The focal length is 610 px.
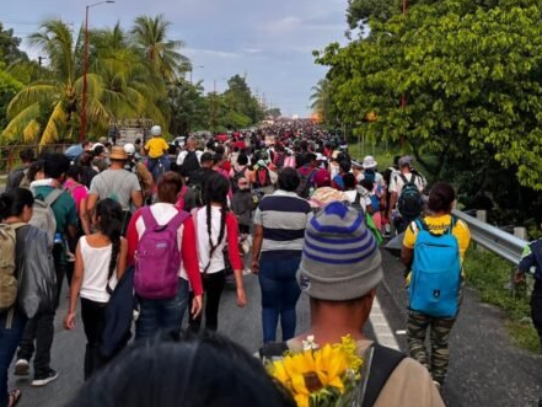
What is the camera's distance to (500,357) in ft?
17.9

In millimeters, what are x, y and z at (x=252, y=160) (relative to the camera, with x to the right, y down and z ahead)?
(-418, -998, 13973)

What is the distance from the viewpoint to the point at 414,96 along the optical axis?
1387 cm

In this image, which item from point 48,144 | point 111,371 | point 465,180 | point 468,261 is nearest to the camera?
point 111,371

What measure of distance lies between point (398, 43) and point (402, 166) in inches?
287

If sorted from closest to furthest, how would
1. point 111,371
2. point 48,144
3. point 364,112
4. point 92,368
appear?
point 111,371, point 92,368, point 364,112, point 48,144

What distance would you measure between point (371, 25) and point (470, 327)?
11321 millimetres

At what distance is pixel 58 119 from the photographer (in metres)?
31.0

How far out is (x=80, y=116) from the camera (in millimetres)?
31774

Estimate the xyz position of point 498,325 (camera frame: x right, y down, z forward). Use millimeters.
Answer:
(2429, 1296, 6435)

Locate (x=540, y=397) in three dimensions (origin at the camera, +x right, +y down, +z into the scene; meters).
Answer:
(2.05, 1.48, 4.60)

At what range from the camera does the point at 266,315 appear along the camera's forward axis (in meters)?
5.29

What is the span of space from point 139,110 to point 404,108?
78.9ft

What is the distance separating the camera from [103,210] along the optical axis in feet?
14.7

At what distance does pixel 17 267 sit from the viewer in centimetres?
412

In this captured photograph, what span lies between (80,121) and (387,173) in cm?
2412

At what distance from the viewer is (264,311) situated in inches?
208

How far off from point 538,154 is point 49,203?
1063 centimetres

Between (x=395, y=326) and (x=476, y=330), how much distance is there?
832mm

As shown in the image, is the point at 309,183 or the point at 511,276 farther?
the point at 309,183

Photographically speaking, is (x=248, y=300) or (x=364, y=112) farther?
(x=364, y=112)

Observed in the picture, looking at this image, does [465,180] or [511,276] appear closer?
[511,276]

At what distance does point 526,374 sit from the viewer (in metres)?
5.07
